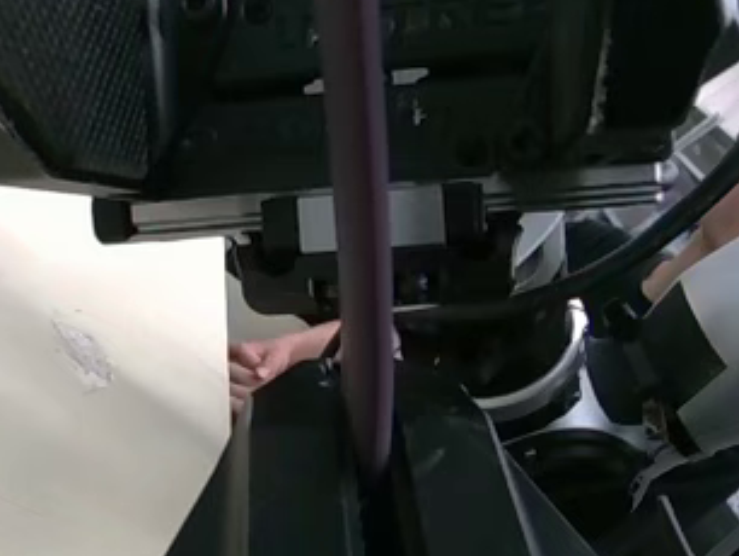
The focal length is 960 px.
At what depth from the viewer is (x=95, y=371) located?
284mm

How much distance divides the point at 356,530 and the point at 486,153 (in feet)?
0.23

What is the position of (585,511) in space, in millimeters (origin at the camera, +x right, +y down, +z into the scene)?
(70, 76, 315)

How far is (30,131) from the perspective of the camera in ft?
0.28

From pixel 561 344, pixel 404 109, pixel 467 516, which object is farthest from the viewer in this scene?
pixel 561 344

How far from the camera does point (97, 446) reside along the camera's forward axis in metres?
0.26

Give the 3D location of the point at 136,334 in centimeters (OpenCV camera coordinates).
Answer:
(-8.0, 1.9, 31.9)

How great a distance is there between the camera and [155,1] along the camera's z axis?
11.9 cm

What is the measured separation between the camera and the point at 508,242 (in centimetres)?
13.2

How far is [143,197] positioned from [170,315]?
23.5 cm

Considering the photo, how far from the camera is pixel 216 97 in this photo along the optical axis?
0.13 metres

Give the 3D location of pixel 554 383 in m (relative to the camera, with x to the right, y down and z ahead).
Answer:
(0.056, 0.032, 0.298)

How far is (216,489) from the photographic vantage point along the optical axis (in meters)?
0.07

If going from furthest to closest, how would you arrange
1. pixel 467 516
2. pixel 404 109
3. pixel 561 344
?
pixel 561 344 → pixel 404 109 → pixel 467 516

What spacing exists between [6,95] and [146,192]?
4.1 centimetres

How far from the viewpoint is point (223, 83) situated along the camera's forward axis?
12.6cm

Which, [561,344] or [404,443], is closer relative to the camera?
[404,443]

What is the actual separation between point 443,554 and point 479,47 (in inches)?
3.08

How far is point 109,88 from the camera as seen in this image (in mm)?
105

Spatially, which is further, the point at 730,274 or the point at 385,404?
the point at 730,274

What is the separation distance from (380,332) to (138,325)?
266 mm

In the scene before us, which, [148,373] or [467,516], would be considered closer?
[467,516]

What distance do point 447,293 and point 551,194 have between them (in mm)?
20
